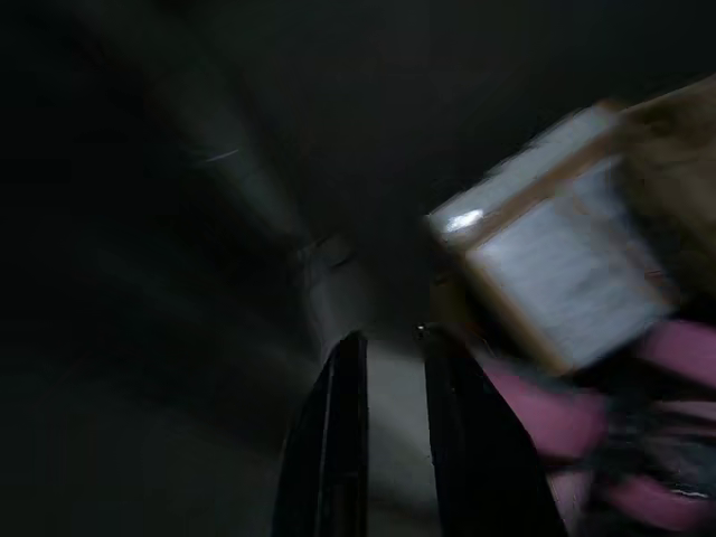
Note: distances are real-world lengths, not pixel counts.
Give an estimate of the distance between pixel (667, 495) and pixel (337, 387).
about 18.3 inches
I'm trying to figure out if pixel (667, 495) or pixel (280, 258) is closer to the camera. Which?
pixel (667, 495)
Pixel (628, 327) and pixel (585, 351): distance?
about 1.9 inches
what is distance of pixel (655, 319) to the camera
about 17.1 inches
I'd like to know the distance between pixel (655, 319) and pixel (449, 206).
about 8.9 inches
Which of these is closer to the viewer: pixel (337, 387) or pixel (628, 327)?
pixel (337, 387)
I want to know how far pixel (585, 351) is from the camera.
about 17.0 inches
